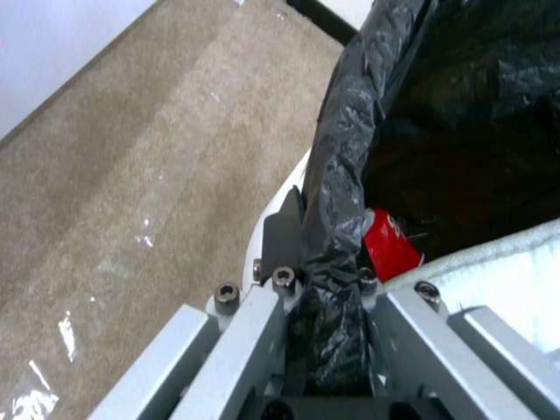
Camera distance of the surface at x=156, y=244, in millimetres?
about 451 mm
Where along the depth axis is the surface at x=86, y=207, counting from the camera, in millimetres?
about 437 mm
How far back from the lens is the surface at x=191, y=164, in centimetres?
about 52.7 cm
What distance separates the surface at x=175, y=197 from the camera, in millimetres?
about 493 mm
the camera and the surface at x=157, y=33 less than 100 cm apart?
yes
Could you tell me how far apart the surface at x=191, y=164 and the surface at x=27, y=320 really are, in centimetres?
about 28.5 cm
